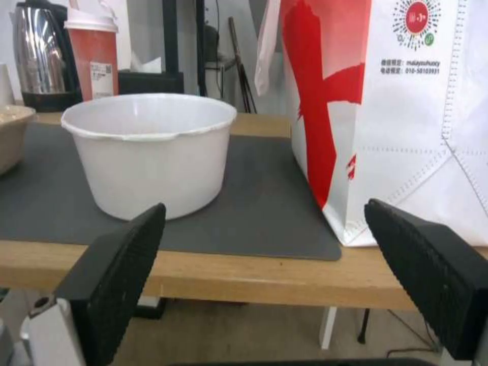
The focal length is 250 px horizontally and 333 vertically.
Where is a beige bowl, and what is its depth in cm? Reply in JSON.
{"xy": [9, 148], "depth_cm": 38.0}
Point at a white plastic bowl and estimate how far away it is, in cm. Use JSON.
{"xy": [151, 149], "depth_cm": 26.2}
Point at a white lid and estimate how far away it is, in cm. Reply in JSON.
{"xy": [80, 19], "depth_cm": 43.5}
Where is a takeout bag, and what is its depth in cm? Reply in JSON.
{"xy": [387, 75], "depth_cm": 23.9}
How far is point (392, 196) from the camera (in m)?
0.25
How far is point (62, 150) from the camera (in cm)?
49.1
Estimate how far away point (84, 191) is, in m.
0.36
